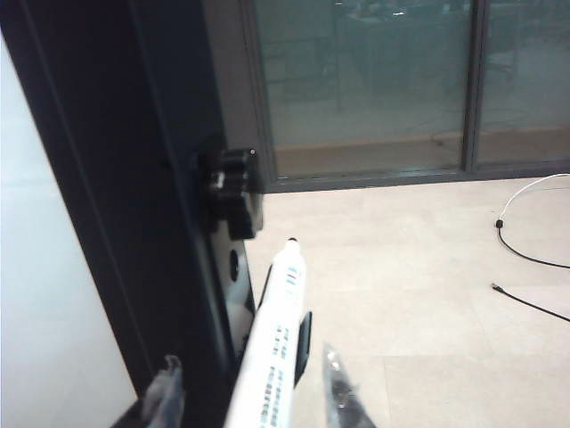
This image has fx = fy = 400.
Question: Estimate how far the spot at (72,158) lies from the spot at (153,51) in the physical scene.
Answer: 0.028 m.

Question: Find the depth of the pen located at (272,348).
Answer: 0.111 m.

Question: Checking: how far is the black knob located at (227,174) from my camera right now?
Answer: 0.087 m.

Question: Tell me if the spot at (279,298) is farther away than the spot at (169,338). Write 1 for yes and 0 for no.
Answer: 1

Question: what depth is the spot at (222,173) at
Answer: 0.087 m.

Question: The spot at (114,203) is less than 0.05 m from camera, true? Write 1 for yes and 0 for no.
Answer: 0

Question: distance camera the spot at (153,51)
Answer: 0.069 m.

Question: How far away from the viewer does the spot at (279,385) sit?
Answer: 0.099 m.

